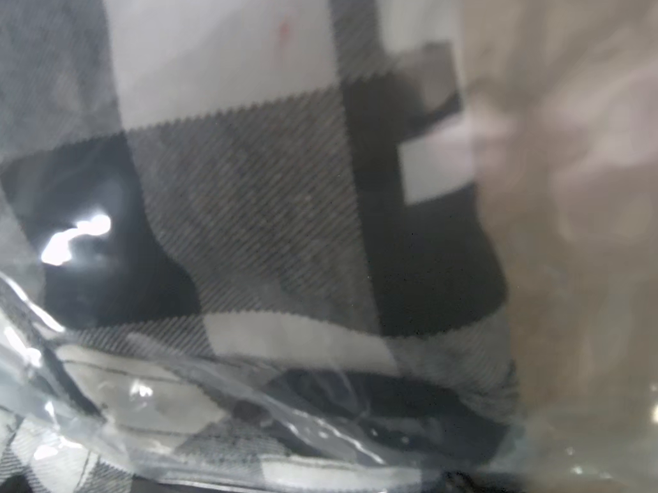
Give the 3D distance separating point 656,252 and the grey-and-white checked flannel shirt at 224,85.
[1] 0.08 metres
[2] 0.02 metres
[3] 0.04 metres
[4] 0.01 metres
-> 1
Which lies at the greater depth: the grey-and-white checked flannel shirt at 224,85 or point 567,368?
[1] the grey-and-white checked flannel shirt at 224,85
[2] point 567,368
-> 2
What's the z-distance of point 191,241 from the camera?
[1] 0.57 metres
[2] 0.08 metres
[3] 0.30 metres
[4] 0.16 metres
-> 2
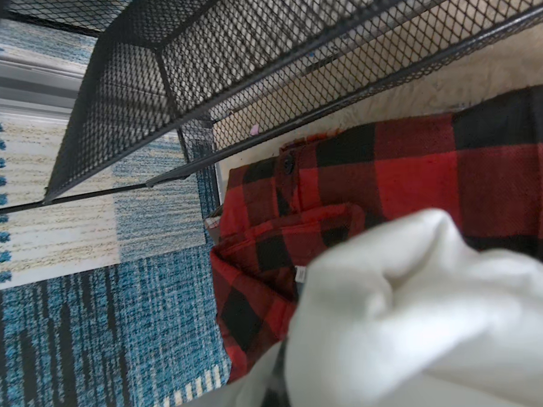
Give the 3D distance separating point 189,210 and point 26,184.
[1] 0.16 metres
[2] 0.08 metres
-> 1
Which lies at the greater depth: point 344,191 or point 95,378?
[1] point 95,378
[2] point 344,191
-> 1
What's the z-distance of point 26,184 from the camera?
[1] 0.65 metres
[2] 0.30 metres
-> 2
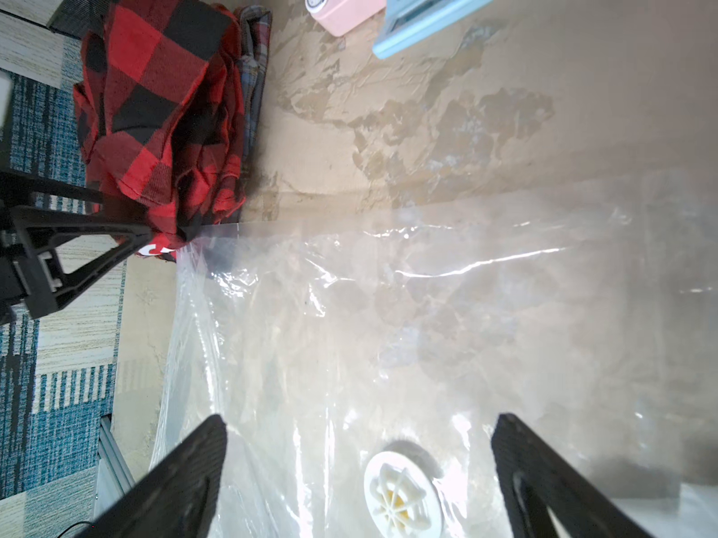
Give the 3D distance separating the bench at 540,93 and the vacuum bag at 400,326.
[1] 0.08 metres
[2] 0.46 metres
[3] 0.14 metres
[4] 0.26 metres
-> 3
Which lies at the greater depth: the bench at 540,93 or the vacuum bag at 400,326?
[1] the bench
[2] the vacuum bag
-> 2
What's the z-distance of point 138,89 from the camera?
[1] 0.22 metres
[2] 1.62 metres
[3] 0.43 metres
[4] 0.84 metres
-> 1
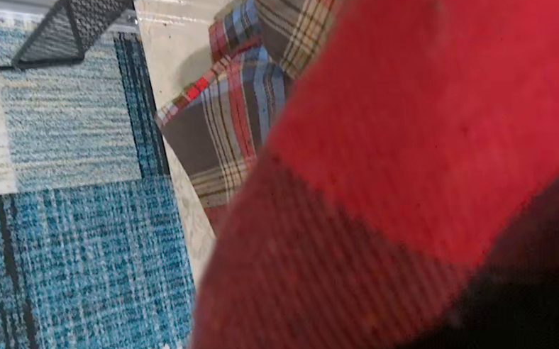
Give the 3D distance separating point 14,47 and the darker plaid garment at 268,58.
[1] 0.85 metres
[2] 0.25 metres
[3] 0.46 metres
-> 2
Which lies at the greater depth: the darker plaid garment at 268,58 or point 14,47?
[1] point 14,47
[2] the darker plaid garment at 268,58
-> 1
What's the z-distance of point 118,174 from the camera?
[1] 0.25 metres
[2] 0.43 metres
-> 2
